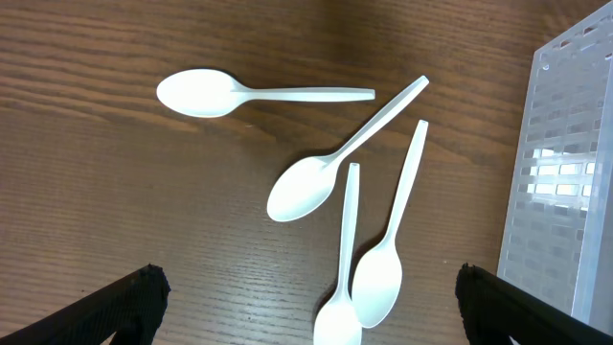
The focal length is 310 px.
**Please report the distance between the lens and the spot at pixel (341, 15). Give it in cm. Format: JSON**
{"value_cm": 25.6}

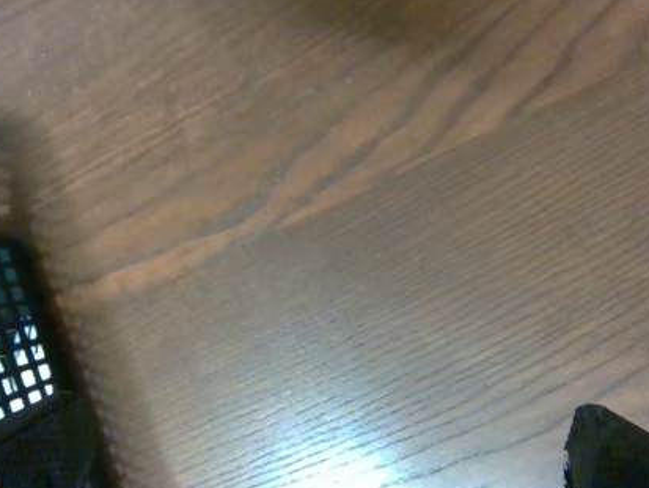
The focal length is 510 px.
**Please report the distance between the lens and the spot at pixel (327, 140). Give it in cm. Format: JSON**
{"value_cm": 29.4}

